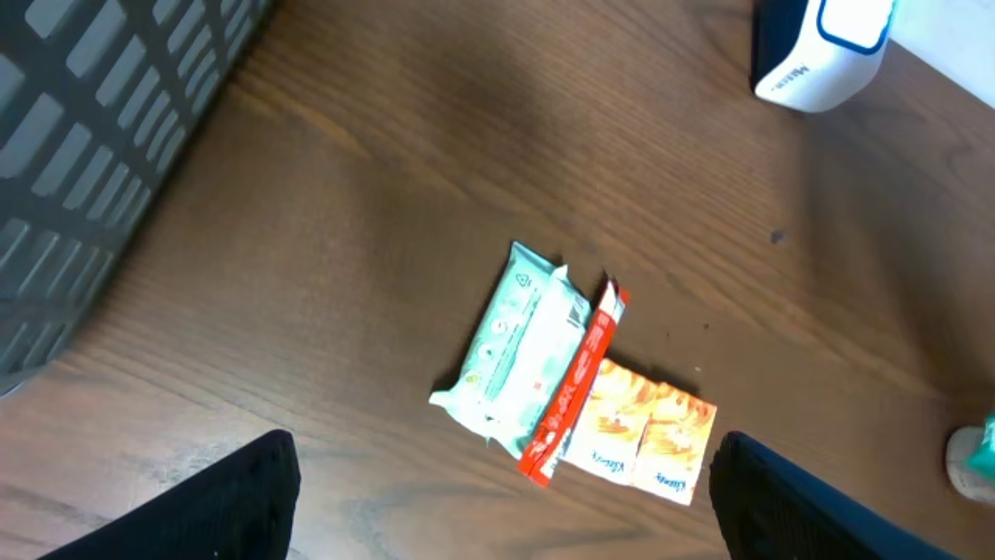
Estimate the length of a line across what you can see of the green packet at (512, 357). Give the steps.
Physical size ≈ 12.8 cm
Opposite edges: (473, 431), (561, 267)
Size in the image = √((561 − 473)² + (431 − 267)²) = 186 px
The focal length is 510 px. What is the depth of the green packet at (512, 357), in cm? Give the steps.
Distance from the camera = focal length × physical size ÷ size in the image = 510 × 12.8 ÷ 186 = 35.1 cm
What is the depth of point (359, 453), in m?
0.319
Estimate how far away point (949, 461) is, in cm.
47.6
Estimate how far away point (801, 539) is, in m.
0.069
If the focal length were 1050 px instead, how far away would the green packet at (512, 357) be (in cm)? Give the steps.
Distance from the camera = focal length × physical size ÷ size in the image = 1050 × 12.8 ÷ 186 = 72.3 cm
